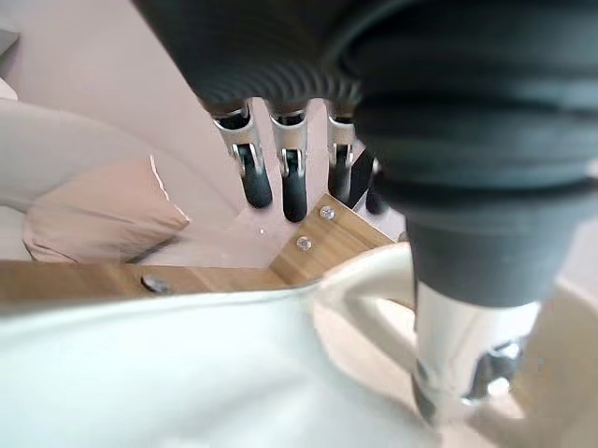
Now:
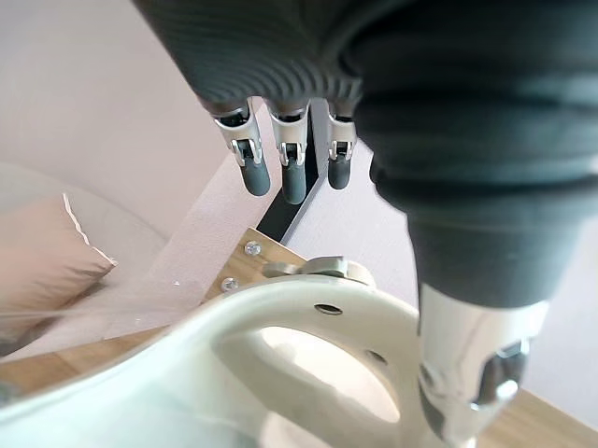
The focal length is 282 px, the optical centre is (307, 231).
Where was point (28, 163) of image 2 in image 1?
[122, 125]
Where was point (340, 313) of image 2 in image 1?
hidden
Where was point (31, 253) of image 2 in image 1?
[123, 203]
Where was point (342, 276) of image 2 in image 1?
hidden
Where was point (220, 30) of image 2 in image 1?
on the gripper
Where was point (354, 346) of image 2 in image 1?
hidden
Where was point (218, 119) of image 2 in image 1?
on the gripper
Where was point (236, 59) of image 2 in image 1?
on the gripper
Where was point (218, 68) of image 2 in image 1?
on the gripper
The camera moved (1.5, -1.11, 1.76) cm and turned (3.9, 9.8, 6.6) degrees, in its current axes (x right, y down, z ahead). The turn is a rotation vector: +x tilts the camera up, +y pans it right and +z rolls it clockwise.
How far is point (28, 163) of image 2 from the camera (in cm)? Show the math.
Same point in image 1: (122, 125)
Lens distortion: small
Corrected for the turn = (122, 125) rotated by (-3.9, -9.8, -6.6) degrees = (37, 160)
Disparity in x = 37 - 28 = 9 px, too small to triangulate
Depth: about 81.7 cm
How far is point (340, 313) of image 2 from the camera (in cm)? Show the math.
Same point in image 1: hidden, so can't triangulate
Depth: about 11.0 cm
